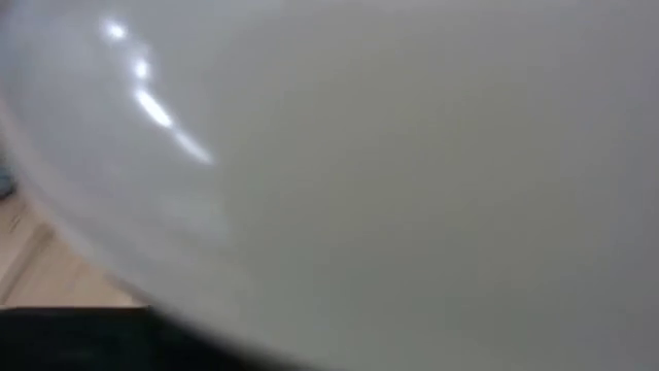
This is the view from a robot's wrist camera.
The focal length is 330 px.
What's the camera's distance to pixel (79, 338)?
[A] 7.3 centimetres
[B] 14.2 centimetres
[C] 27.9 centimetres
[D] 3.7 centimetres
D
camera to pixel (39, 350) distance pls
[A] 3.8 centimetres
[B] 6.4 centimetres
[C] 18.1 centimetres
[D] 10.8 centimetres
A
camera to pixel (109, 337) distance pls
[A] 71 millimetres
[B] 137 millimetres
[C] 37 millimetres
C
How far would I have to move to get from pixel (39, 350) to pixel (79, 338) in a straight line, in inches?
0.2 inches.
